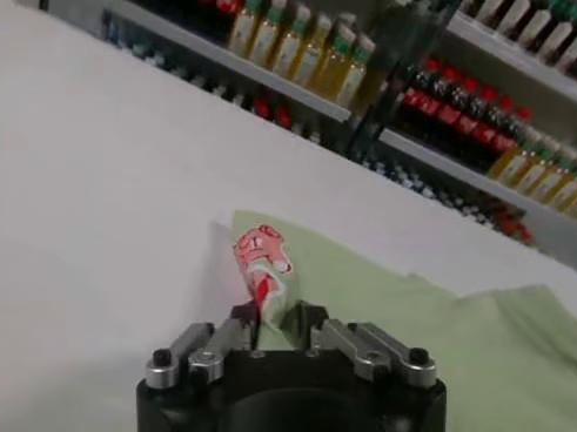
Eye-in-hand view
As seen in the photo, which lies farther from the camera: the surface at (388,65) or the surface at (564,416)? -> From the camera's viewpoint, the farther of the surface at (388,65) and the surface at (564,416) is the surface at (388,65).
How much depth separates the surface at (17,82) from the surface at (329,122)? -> From the viewpoint, the surface at (329,122) is farther than the surface at (17,82) by approximately 113.5 centimetres.
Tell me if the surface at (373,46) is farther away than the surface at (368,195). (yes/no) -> yes
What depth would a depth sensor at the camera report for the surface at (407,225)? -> From the lens, the surface at (407,225) is about 48.0 centimetres away.
